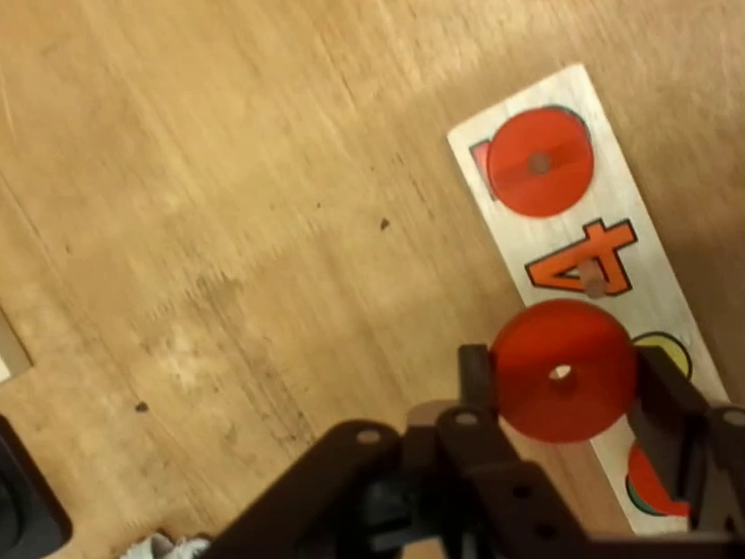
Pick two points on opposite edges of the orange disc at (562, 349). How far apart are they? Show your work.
Real size ≈ 3.5 cm
Edge pixels: (556, 299), (574, 441)
Size in pixels = sqrt((574 - 556)^2 + (441 - 299)^2) = 143 px
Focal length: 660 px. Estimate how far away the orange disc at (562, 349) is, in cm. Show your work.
Depth = focal length * real size / size in pixels = 660 * 3.5 / 143 = 16.2 cm
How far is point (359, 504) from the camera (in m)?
0.106
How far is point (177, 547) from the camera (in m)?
0.307
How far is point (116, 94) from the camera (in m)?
0.269
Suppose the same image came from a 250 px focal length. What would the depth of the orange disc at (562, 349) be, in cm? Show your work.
Depth = focal length * real size / size in pixels = 250 * 3.5 / 143 = 6.1 cm
